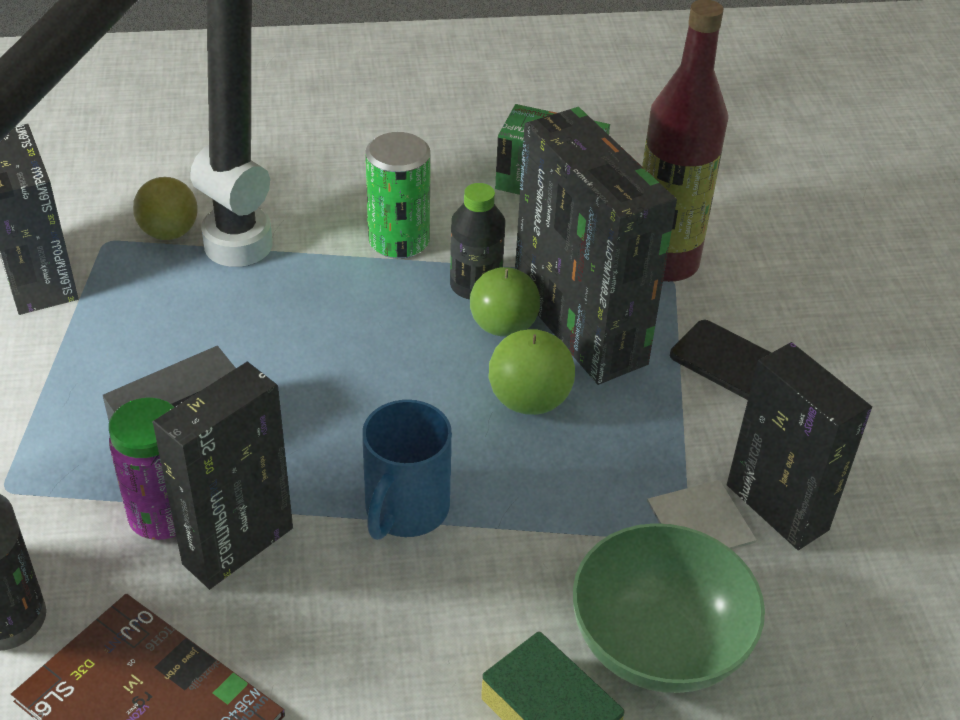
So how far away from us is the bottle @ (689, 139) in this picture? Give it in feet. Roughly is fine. 4
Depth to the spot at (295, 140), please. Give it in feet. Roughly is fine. 5
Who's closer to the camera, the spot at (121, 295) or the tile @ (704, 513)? tile @ (704, 513)
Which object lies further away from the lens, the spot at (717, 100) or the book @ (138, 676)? spot at (717, 100)
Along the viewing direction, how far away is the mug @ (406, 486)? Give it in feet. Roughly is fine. 4
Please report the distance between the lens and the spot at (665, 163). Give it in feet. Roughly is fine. 4
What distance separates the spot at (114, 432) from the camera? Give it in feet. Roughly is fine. 4
